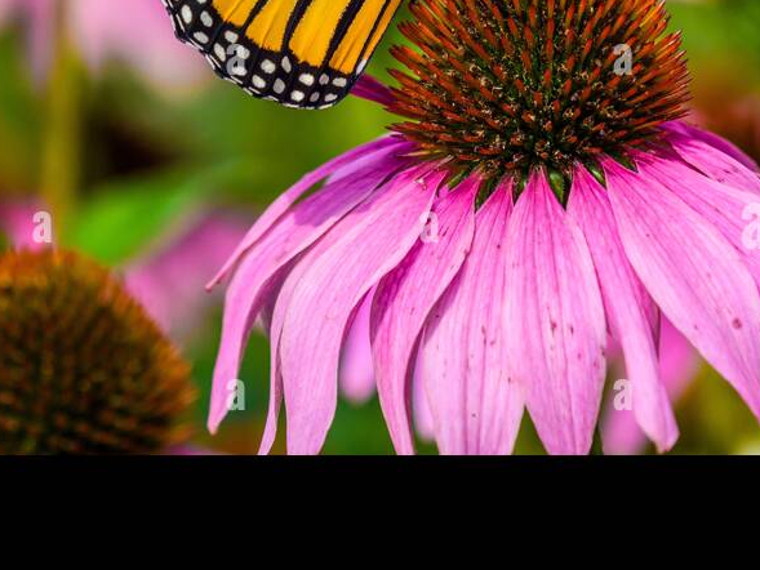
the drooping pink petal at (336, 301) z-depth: 31.5 cm
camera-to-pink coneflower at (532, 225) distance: 31.9 cm
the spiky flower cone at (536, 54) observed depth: 33.0 cm
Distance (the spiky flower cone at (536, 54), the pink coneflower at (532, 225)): 2.3 cm
